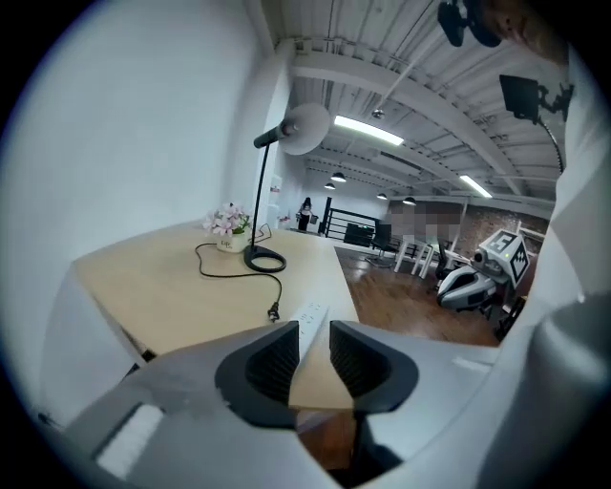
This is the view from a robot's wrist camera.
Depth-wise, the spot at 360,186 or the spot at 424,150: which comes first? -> spot at 424,150
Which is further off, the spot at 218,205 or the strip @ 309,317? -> spot at 218,205
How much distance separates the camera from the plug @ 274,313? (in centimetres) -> 28.1
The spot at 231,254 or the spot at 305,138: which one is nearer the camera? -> spot at 305,138
